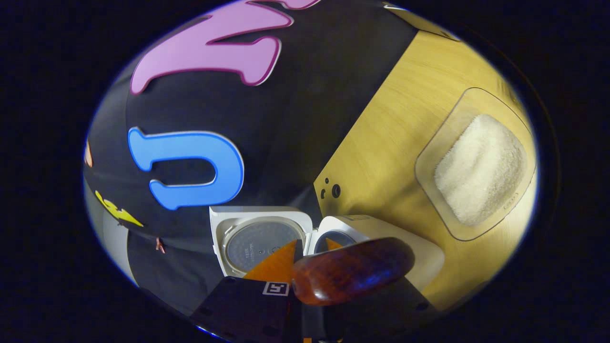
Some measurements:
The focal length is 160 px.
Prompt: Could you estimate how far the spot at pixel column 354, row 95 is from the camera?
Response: It's about 0.338m away.

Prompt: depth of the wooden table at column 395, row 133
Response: About 0.351m.

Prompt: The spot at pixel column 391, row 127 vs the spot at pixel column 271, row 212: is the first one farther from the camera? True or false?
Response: true

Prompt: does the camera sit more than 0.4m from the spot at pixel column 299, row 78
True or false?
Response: false

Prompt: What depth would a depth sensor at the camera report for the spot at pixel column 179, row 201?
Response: I'd say 0.307m.

